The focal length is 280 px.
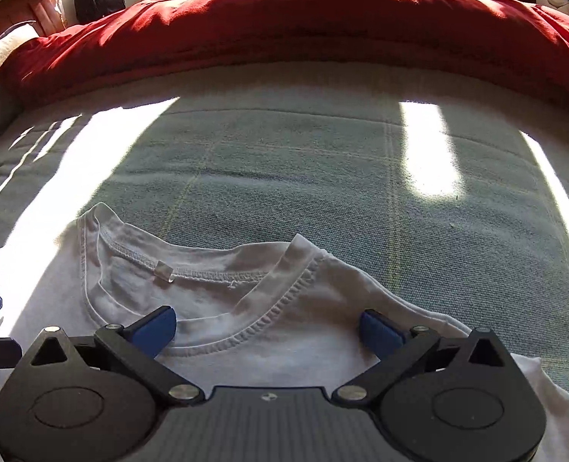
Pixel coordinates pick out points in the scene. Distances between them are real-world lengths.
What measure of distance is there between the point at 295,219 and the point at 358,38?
12.81 inches

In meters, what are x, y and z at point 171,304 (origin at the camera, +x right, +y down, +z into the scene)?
(-0.066, 0.043, 0.155)

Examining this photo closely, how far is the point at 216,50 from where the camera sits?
1.247 feet

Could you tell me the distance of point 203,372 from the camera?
0.423 ft

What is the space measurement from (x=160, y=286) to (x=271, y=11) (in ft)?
1.321

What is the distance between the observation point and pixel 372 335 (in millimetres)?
113

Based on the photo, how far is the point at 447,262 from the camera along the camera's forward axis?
0.155 metres

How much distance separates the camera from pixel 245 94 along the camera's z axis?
31.1 cm

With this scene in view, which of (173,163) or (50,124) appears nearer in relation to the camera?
(173,163)

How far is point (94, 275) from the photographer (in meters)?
0.172

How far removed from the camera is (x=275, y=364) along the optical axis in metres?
0.130

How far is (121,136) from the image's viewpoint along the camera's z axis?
0.302 metres

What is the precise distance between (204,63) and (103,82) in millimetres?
261

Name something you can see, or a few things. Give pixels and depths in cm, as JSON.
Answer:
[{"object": "T-shirt", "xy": [240, 359], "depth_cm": 13.3}, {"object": "cover", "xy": [316, 165], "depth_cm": 22.0}, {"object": "rumpled red blanket", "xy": [297, 31], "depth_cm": 34.6}]

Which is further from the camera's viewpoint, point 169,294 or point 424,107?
point 424,107

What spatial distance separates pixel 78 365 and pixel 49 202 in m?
0.300

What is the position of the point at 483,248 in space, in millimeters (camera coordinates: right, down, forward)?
(134, 10, 157)

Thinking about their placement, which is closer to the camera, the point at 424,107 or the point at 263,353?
the point at 263,353
